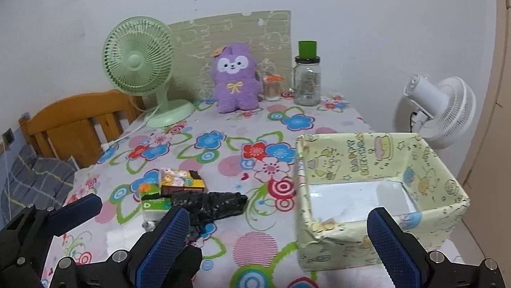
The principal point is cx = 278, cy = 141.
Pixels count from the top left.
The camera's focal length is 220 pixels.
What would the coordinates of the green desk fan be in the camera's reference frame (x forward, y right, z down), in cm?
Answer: (43.4, -34.5, -23.4)
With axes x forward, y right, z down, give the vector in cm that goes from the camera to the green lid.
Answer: (56.7, 8.4, -26.9)
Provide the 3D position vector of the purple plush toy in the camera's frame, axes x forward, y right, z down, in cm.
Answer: (61.2, -11.2, -16.3)
